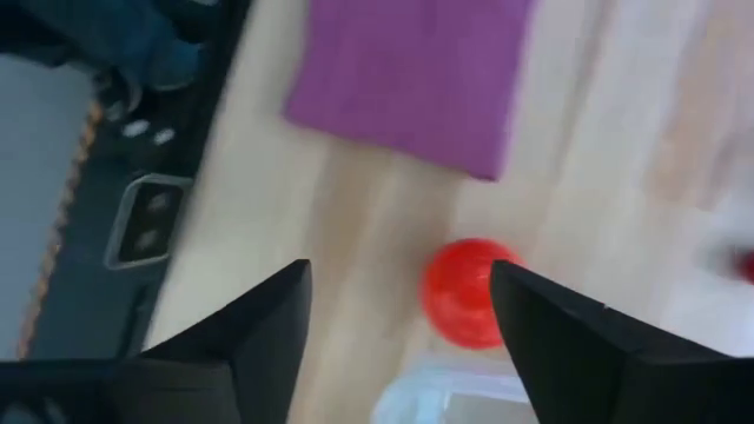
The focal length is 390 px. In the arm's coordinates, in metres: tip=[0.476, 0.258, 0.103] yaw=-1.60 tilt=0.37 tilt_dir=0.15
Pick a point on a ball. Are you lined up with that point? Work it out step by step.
Ball: pixel (468, 292)
Where the gripper would land: (407, 246)
Gap right in the image ≈ 0.029 m
Gap up in the image ≈ -0.018 m
Image right, in the arm's axes = (cos(yaw), sin(yaw)) = (cos(-1.60), sin(-1.60)) = (-0.029, -1.000)
Image up, in the arm's axes = (-sin(yaw), cos(yaw)) = (1.000, -0.029)
Move = gap right * image right + gap up * image up = 0.029 * (-0.029, -1.000) + (-0.018) * (1.000, -0.029) = (-0.019, -0.028) m
Target = tip + move = (0.476, 0.258) + (-0.019, -0.028) = (0.457, 0.230) m
Length of the move = sqrt((-0.019)^2 + (-0.028)^2) = 0.034 m
Lined up (within 0.02 m)? 0.034 >= 0.02, so no
